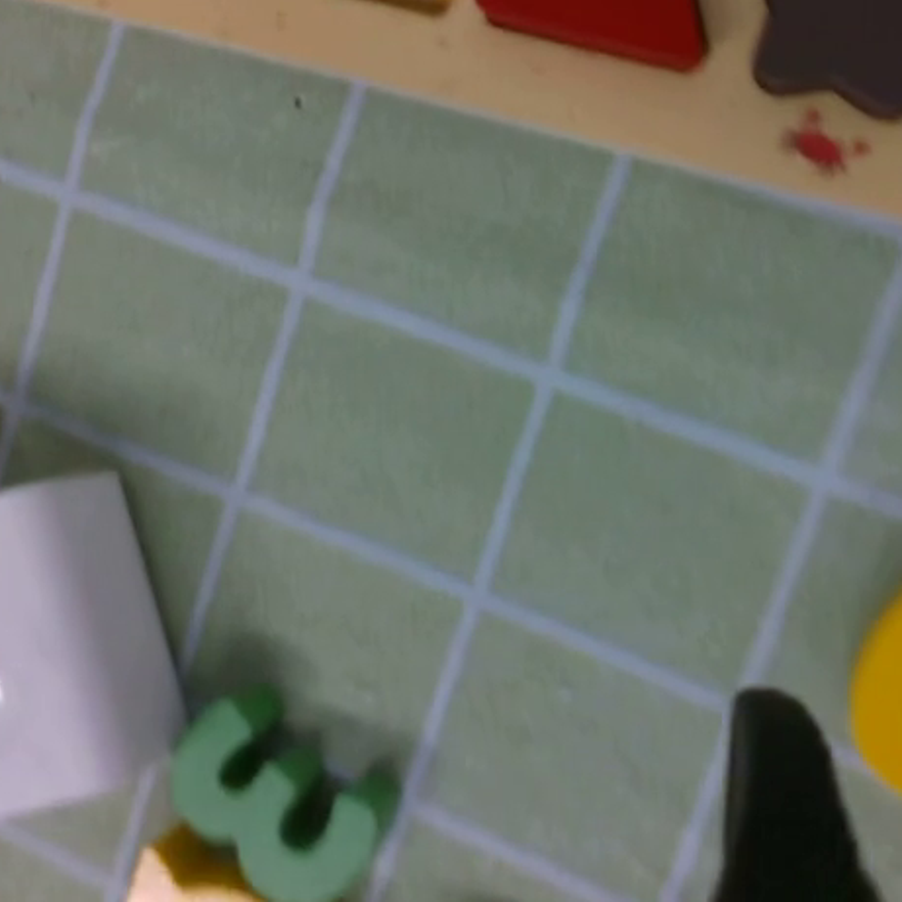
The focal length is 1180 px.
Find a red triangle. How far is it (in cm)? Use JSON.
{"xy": [627, 10], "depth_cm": 19.7}
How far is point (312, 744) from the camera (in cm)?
22.4
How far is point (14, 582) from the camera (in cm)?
20.8
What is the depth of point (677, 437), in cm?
20.6
